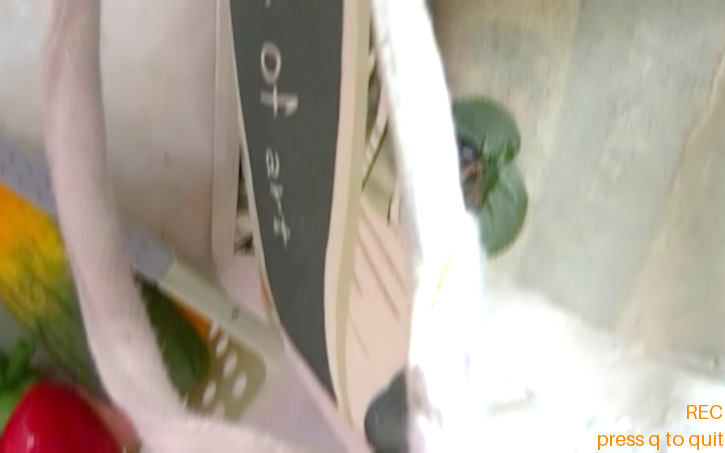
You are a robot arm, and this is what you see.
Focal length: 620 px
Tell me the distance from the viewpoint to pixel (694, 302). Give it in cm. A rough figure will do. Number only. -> 21
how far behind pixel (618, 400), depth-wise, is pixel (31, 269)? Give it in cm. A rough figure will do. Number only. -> 5
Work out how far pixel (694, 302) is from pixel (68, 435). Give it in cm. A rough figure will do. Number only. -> 23
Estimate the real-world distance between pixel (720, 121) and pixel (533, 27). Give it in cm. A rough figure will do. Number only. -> 9
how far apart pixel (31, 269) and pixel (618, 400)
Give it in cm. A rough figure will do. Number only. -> 21
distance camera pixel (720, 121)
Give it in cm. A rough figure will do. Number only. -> 22
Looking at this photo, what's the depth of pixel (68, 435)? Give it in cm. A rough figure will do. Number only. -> 24
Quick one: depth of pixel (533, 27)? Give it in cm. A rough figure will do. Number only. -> 28
